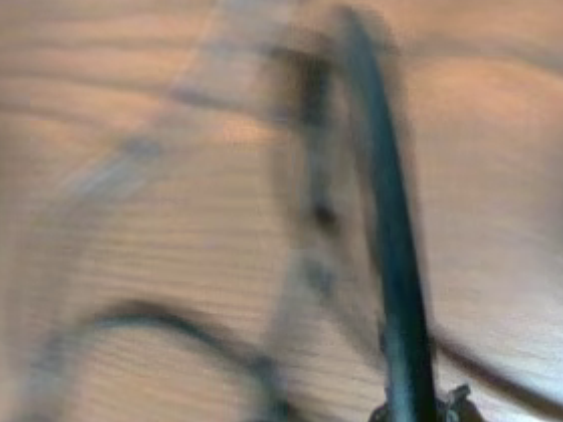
> Does point (477, 135) sit beyond the 100 mm mark from the camera? Reply YES or NO.
YES.
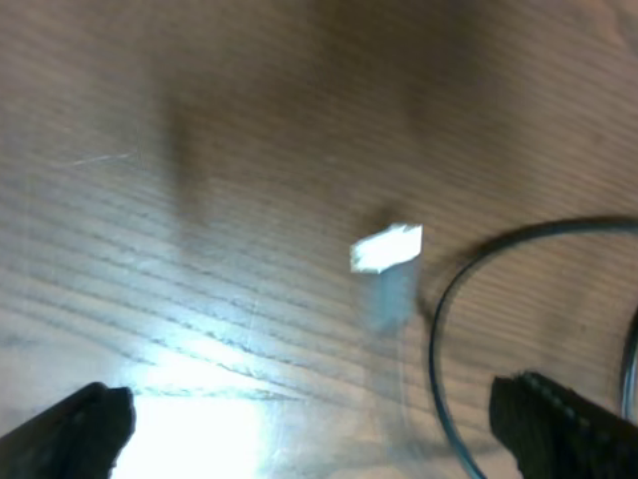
> Does point (217, 200) sit beyond the 300 mm mark from the camera? Reply YES or NO.
NO.
